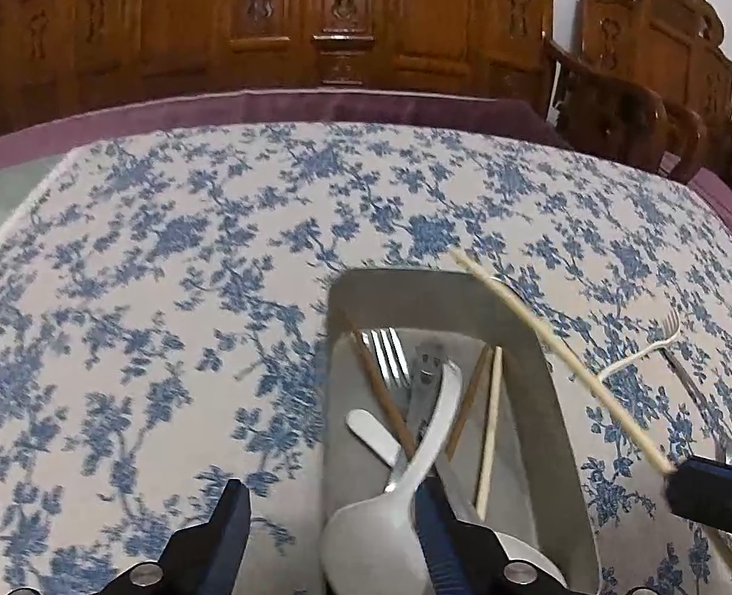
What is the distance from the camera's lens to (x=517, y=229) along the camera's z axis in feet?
1.401

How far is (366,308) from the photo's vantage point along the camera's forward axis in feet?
0.935

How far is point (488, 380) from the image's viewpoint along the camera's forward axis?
0.279m

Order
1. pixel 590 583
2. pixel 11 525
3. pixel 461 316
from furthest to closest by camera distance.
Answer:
pixel 461 316
pixel 11 525
pixel 590 583

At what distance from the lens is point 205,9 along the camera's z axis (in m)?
0.980

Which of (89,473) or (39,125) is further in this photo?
(39,125)

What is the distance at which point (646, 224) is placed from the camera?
0.499 metres

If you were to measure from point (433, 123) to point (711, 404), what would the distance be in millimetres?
827

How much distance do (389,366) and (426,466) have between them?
0.080 meters

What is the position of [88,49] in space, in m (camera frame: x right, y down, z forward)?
(-0.779, -0.788, 0.969)

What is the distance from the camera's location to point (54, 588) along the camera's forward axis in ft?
0.496

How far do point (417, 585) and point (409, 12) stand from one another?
4.194ft

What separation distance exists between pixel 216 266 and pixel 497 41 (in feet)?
3.766

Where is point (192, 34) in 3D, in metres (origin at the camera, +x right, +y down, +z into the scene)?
(-0.453, -0.763, 1.008)

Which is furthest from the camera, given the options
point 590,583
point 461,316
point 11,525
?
point 461,316

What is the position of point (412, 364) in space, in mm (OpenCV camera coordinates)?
(30, 43, 282)

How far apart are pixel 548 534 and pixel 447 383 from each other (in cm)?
10.3

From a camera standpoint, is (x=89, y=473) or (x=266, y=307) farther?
(x=266, y=307)

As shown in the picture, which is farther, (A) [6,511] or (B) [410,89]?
(B) [410,89]

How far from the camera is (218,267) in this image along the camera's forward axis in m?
0.346

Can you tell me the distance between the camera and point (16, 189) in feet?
1.531

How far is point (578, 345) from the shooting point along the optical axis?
0.317m

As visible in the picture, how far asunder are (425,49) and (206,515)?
123.3 cm
